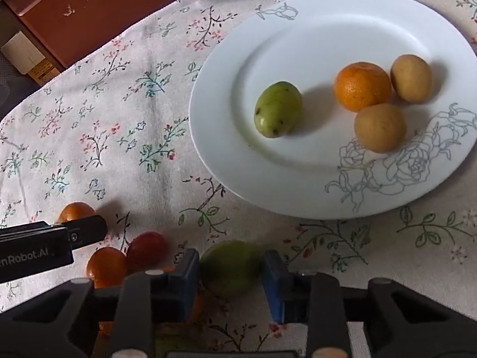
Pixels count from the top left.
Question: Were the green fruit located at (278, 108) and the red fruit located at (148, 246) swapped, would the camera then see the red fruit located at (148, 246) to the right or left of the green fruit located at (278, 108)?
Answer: right

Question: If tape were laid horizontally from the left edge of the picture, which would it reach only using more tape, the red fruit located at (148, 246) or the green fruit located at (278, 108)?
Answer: the green fruit

